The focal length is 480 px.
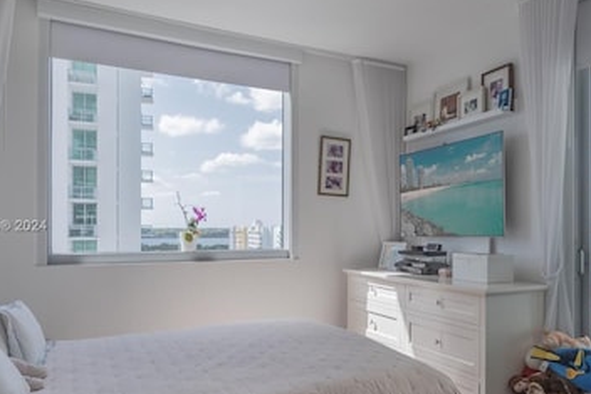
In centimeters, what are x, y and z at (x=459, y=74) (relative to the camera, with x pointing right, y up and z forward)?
(124, 91, 353)

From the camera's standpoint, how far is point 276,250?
154 inches

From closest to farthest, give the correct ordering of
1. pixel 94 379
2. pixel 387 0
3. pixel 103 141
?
pixel 94 379 < pixel 387 0 < pixel 103 141

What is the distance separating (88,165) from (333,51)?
6.53 ft

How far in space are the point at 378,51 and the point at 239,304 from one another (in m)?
2.26

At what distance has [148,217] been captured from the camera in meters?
3.64

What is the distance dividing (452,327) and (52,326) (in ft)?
8.15

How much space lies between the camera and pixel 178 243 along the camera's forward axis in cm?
370

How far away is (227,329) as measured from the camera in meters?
2.50

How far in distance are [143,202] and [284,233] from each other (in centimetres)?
107

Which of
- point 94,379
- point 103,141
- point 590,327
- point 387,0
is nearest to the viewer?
point 94,379

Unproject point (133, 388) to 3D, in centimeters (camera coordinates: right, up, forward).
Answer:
(-53, -65, 169)

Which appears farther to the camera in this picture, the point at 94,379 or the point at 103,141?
the point at 103,141

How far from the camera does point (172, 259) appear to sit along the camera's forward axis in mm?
3625

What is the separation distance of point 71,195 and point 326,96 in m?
1.99

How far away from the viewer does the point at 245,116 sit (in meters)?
3.97

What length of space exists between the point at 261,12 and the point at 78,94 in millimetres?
1349

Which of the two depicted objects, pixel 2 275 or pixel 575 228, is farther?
pixel 2 275

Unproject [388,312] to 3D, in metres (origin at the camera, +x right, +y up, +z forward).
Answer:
(0.67, -0.82, 3.31)

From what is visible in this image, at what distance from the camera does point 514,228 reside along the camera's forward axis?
2.96m

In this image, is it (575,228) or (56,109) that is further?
(56,109)

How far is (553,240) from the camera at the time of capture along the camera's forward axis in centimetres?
257

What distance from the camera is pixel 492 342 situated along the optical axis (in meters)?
2.47
